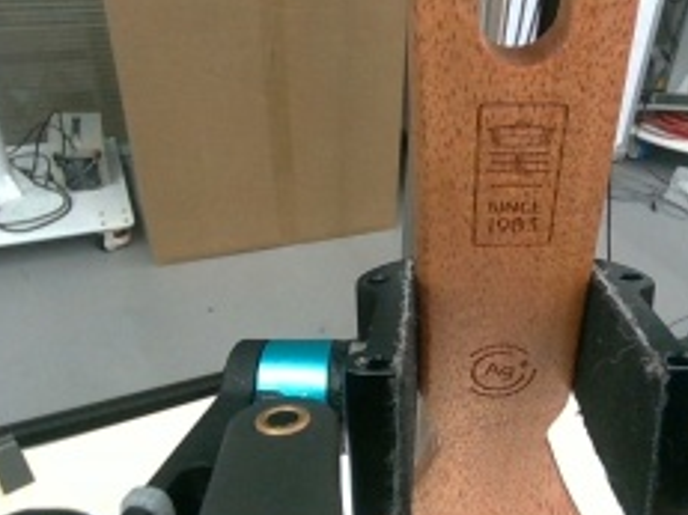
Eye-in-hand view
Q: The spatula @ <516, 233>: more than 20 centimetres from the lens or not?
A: no
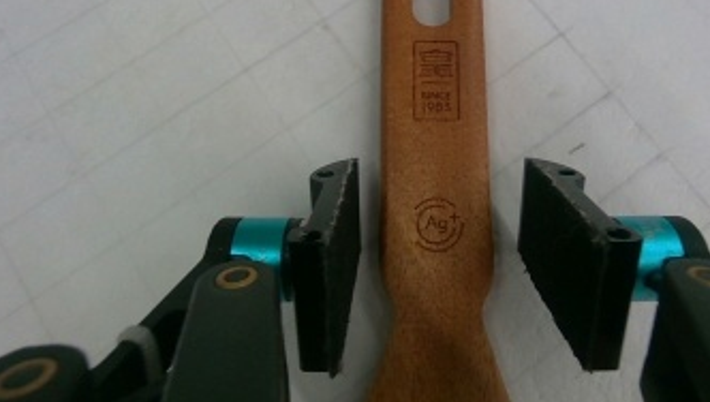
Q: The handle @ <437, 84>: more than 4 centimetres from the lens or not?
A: yes
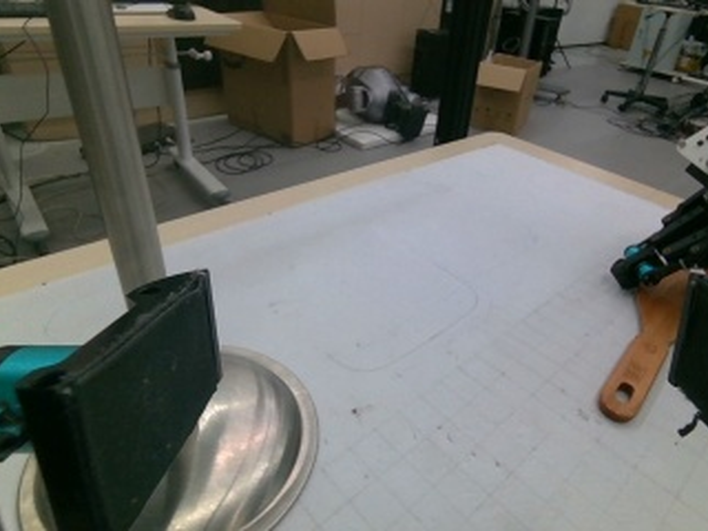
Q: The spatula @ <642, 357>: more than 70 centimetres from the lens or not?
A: no
